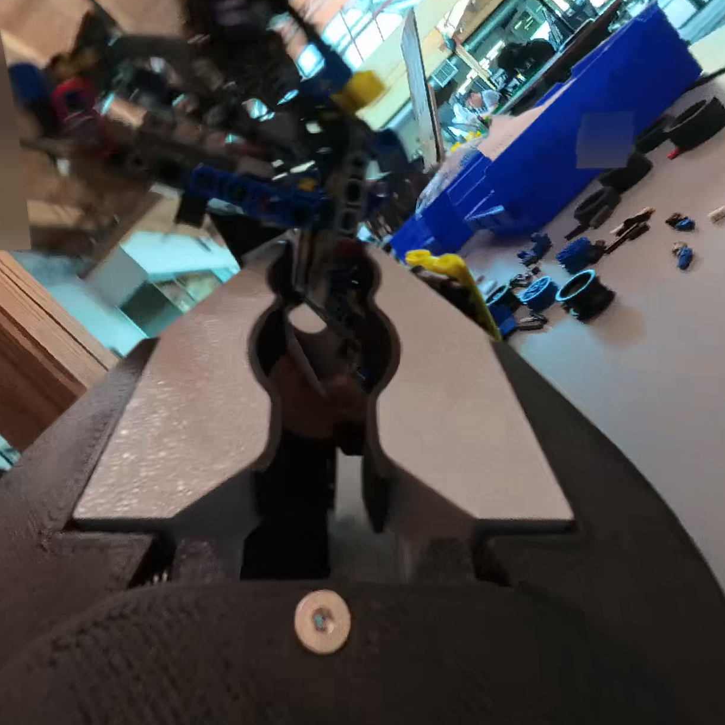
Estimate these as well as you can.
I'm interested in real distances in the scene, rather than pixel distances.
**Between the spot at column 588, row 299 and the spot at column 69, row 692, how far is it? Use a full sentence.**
The spot at column 588, row 299 lies at a distance from the spot at column 69, row 692 of about 35.0 cm.

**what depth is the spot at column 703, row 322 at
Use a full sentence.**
The spot at column 703, row 322 has a depth from the camera of 25.5 cm.

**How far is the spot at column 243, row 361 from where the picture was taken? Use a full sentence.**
The camera's distance to the spot at column 243, row 361 comes out to 8.8 cm.

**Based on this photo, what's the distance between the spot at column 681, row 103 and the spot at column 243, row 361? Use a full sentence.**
The estimated distance from the spot at column 243, row 361 to the spot at column 681, row 103 is 66.2 cm.

